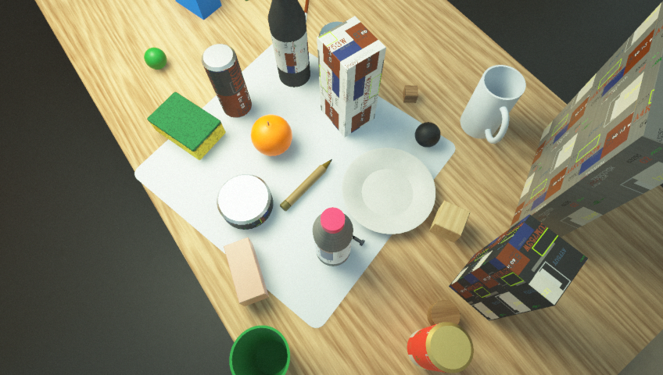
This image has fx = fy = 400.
Operator: Does the ball at (155, 58) lie farther from the camera than the can at (245, 201)? True or false?
Robot: true
Operator: closer one? pixel (542, 244) / the box at (349, 74)
Robot: pixel (542, 244)
Operator: What is the Euclidean distance between the ball at (155, 58) and pixel (238, 49)?
Robot: 0.155m
Operator: For pixel (304, 39) and pixel (238, 49), whose distance to the camera is larger?
Robot: pixel (238, 49)
Operator: How distant is the can at (245, 201) from pixel (104, 168)?
Robot: 1.010m
Operator: Not the pixel distance, the real one: how far is the box at (349, 74) from pixel (304, 39)?
Robot: 0.153m
Operator: Pixel (126, 141): less than 1m from camera? True or false?
Robot: true
Operator: What's the depth of pixel (104, 168) in this frame?
Robot: 1.375m
